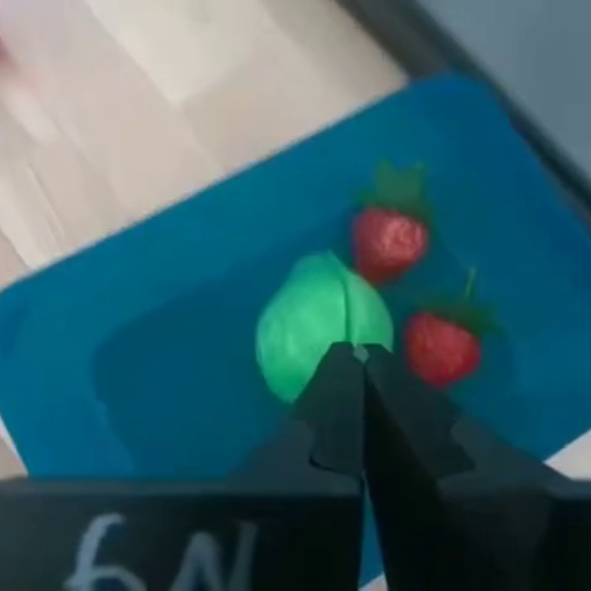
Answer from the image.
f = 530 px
Query: is the strawberry at 391,224 thinner than 1 centimeter across
[1] Yes [2] No
Result: [2]
Query: What would the strawberry at 391,224 measure tip to tip?
[1] 2 centimeters [2] 5 centimeters [3] 1 centimeter [4] 9 centimeters
Result: [2]
Query: I need to know which is nearer the camera, the strawberry at 391,224 or the green pear-shaped toy.
[1] the strawberry [2] the green pear-shaped toy
Result: [2]
